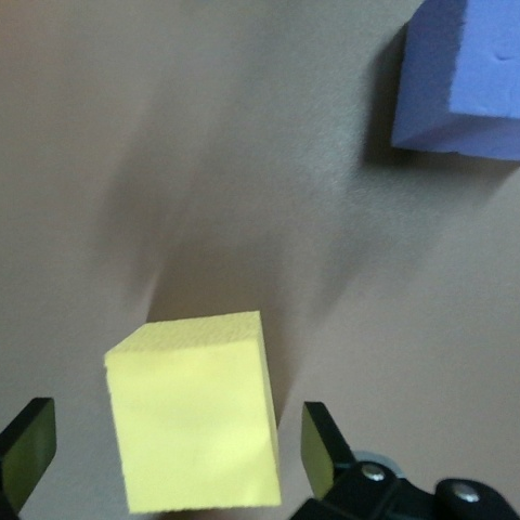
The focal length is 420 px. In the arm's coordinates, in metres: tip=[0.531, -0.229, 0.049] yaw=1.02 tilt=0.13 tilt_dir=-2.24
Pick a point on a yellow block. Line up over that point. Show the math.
Yellow block: pixel (193, 428)
Where the gripper would land: (179, 423)
Gap right in the image ~ 0.006 m
Gap up in the image ~ 0.000 m
Image right, in the arm's axes = (cos(yaw), sin(yaw)) = (cos(1.02), sin(1.02)) = (0.523, 0.852)
Image up, in the arm's axes = (-sin(yaw), cos(yaw)) = (-0.852, 0.523)
Move = gap right * image right + gap up * image up = 0.006 * (0.523, 0.852) + 0.000 * (-0.852, 0.523) = (0.003, 0.005) m
New position = tip + move = (0.531, -0.229) + (0.003, 0.005) = (0.534, -0.224) m
Length of the move = sqrt(0.003**2 + 0.005**2) = 0.006 m
Lined up before the move (within 0.02 m)? 0.006 < 0.02, so yes
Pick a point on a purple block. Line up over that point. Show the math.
Purple block: pixel (479, 76)
Where the gripper would land: (179, 423)
Gap right in the image ~ 0.103 m
Gap up in the image ~ 0.124 m
Image right, in the arm's axes = (cos(yaw), sin(yaw)) = (cos(1.02), sin(1.02)) = (0.523, 0.852)
Image up, in the arm's axes = (-sin(yaw), cos(yaw)) = (-0.852, 0.523)
Move = gap right * image right + gap up * image up = 0.103 * (0.523, 0.852) + 0.124 * (-0.852, 0.523) = (-0.052, 0.153) m
New position = tip + move = (0.531, -0.229) + (-0.052, 0.153) = (0.479, -0.076) m
Length of the move = sqrt((-0.052)**2 + 0.153**2) = 0.162 m
Lined up before the move (within 0.02 m)? 0.162 >= 0.02, so no
